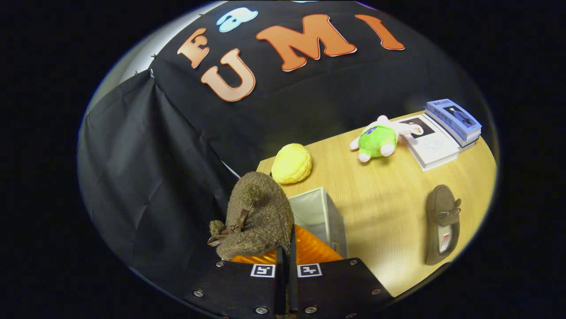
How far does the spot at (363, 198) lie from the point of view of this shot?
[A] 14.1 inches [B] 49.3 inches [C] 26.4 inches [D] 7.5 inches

A

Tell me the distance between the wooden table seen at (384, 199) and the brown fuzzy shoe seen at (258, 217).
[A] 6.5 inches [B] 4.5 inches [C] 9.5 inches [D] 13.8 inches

D

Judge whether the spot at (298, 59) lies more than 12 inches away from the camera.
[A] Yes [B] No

A

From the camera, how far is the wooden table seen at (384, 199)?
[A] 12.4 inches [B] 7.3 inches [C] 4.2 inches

A

